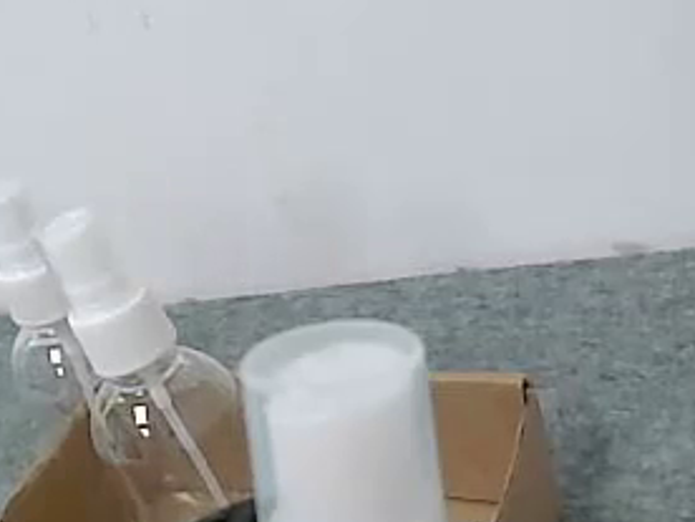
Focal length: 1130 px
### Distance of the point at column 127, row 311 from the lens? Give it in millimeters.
Approximately 365 millimeters.

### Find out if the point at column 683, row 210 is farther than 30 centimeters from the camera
Yes.

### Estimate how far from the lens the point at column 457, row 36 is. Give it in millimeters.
Approximately 550 millimeters.

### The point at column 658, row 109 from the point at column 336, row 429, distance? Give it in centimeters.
Approximately 47.5 centimeters.

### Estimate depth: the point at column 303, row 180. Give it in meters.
Approximately 0.615 meters.

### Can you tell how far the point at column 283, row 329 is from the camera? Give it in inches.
Approximately 24.5 inches.

